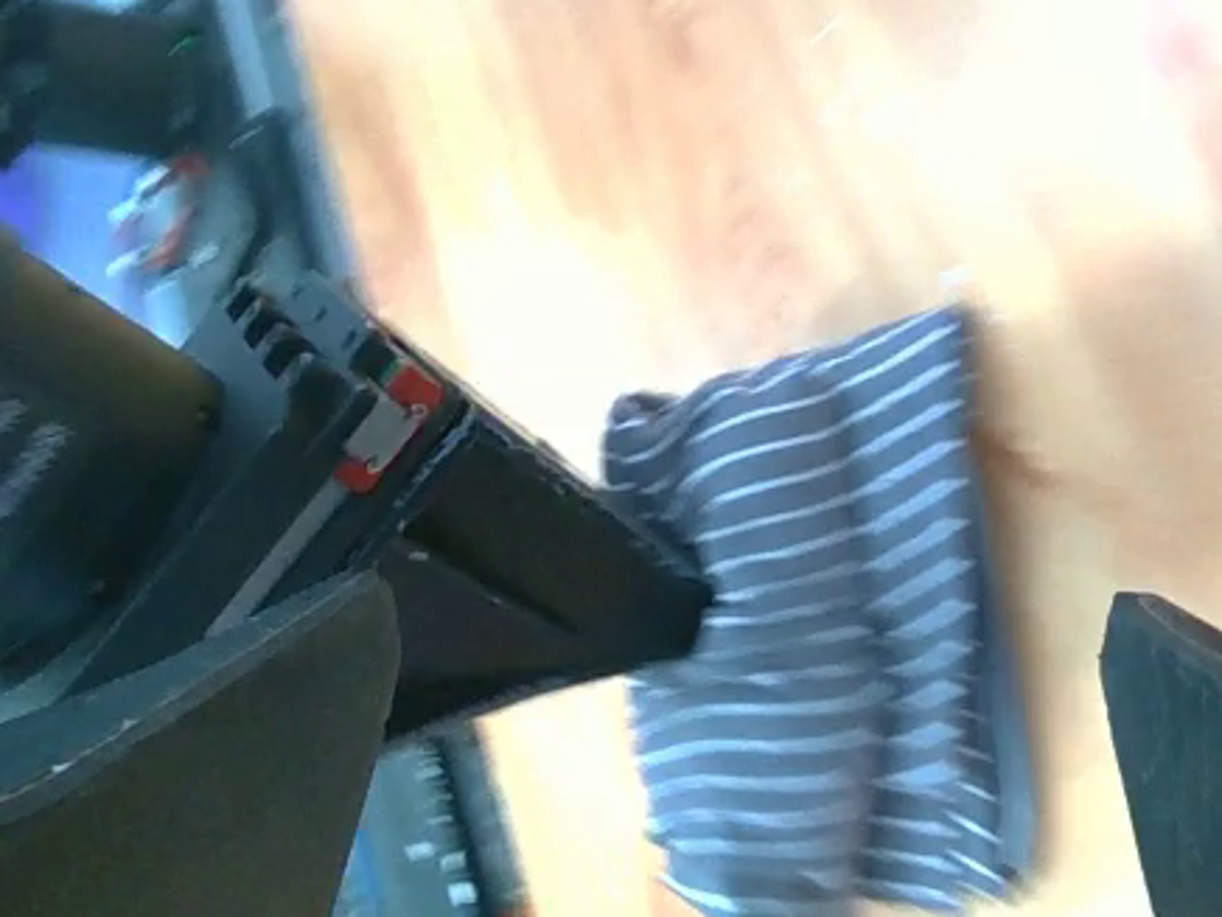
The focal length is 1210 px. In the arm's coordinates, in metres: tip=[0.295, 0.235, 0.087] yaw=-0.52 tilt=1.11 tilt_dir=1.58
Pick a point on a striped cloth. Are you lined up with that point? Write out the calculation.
Striped cloth: at (825, 730)
Going straight down, the gripper lands at: (1104, 567)
Offset right in the picture ≈ -0.046 m
Offset up in the picture ≈ -0.031 m
Picture right, in the arm's axes = (cos(yaw), sin(yaw)) = (cos(-0.52), sin(-0.52)) = (0.868, -0.497)
Picture up, in the arm's axes = (-sin(yaw), cos(yaw)) = (0.497, 0.868)
Move = offset right · picture right + offset up · picture up = -0.046 · (0.868, -0.497) + (-0.031) · (0.497, 0.868) = (-0.055, -0.004) m
New position = tip + move = (0.295, 0.235) + (-0.055, -0.004) = (0.240, 0.231) m
Distance to move = √((-0.055)² + (-0.004)²) = 0.055 m
Lined up (within 0.02 m)? 0.055 ≥ 0.02, so no
